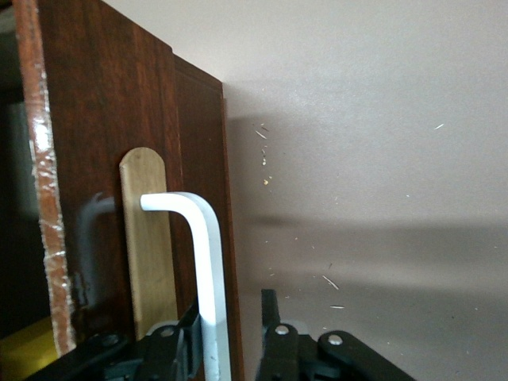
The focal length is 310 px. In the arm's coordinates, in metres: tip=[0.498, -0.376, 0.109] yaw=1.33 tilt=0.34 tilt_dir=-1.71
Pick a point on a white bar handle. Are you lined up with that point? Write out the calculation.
White bar handle: pixel (208, 262)
Going straight down, the gripper lands at: (288, 248)
Gap right in the image ≈ 0.005 m (as if seen from straight overhead; perspective puts the point's pixel left of the landing spot)
Gap up in the image ≈ 0.040 m (as if seen from straight overhead; perspective puts the point's pixel below the landing spot)
Image right, in the arm's axes = (cos(yaw), sin(yaw)) = (cos(1.33), sin(1.33)) = (0.238, 0.971)
Image up, in the arm's axes = (-sin(yaw), cos(yaw)) = (-0.971, 0.238)
Move = gap right · image right + gap up · image up = 0.005 · (0.238, 0.971) + 0.040 · (-0.971, 0.238) = (-0.038, 0.014) m
New position = tip + move = (0.498, -0.376) + (-0.038, 0.014) = (0.460, -0.362) m
Length of the move = √((-0.038)² + 0.014²) = 0.040 m
Lined up (within 0.02 m)? 0.040 ≥ 0.02, so no
